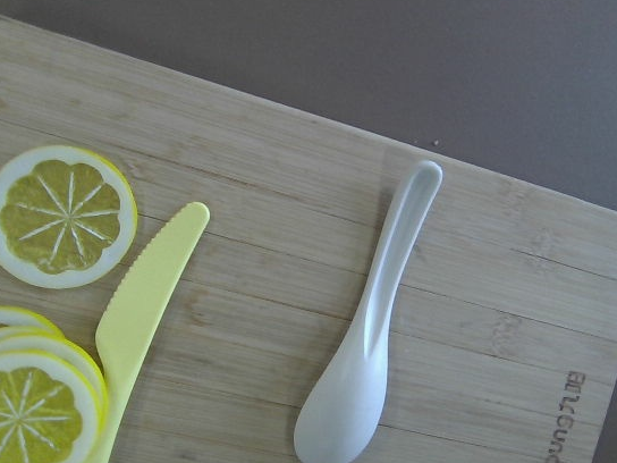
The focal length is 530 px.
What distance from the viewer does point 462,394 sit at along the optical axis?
0.856 feet

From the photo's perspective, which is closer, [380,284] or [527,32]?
[380,284]

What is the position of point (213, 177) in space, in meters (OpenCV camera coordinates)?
(-0.042, -0.024, 0.235)

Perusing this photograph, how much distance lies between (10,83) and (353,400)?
0.194m

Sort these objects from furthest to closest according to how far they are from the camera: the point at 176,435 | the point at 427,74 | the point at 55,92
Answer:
the point at 427,74 > the point at 176,435 > the point at 55,92

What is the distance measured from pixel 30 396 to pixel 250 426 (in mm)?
93

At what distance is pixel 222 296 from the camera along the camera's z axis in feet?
0.782

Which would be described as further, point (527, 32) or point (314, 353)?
point (527, 32)

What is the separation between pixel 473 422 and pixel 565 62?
193 millimetres

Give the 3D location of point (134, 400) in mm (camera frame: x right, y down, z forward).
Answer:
(-77, 75, 234)

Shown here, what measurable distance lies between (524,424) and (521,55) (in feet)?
0.626

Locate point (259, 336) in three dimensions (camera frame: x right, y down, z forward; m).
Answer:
(-0.023, 0.048, 0.242)

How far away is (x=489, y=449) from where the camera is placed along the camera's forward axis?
265 mm

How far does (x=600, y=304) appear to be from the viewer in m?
0.271

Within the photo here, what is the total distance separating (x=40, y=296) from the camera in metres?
0.221

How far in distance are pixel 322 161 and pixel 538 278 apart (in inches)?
4.92

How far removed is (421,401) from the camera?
25.8 centimetres

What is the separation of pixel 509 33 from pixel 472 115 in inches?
1.80

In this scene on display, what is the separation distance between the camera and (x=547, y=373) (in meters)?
0.268

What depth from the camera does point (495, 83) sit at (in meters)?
0.271

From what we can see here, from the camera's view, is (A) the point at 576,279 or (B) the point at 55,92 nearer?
(B) the point at 55,92

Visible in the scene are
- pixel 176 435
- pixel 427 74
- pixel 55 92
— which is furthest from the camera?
pixel 427 74

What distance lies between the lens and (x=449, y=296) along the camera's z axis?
0.257 m
